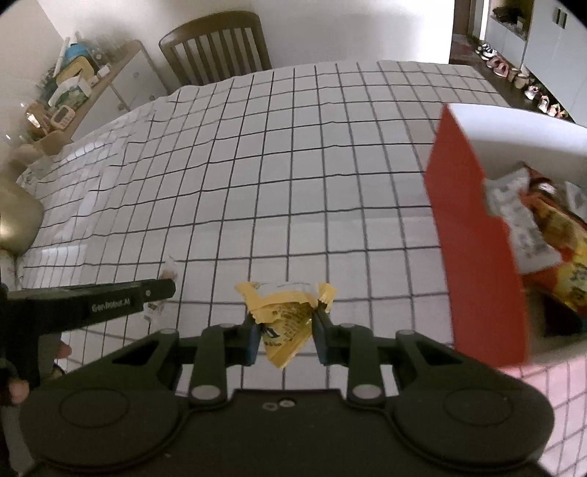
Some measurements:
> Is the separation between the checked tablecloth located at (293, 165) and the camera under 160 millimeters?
Nope
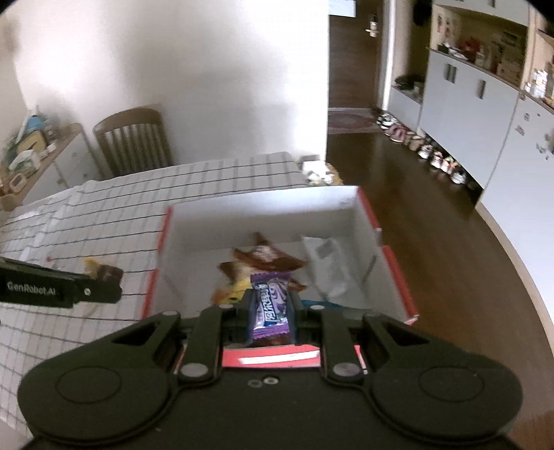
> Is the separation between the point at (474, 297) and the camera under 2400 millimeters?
Yep
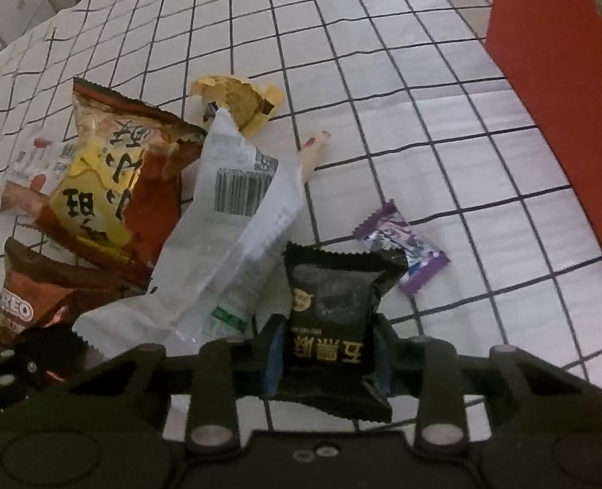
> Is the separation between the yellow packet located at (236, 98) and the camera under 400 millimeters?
Yep
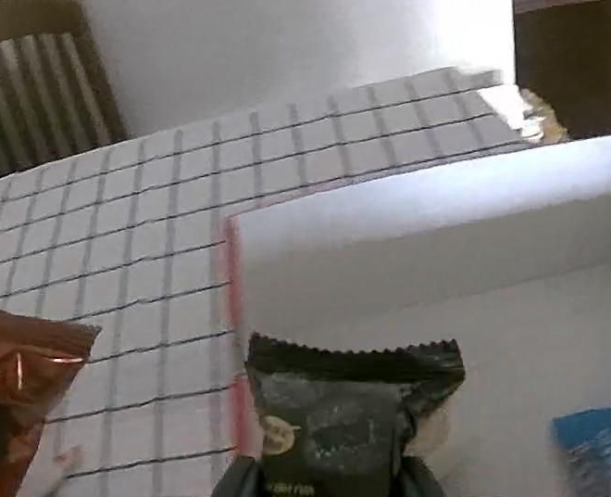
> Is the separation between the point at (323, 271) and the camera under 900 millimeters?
Yep
